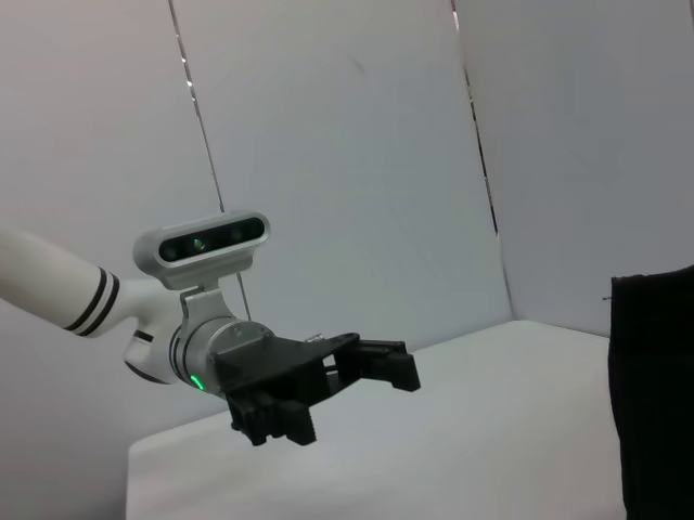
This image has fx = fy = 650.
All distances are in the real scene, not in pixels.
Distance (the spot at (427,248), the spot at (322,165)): 0.202 m
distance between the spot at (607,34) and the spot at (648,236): 0.229 m
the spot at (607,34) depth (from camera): 0.725 m
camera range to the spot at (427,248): 0.979 m
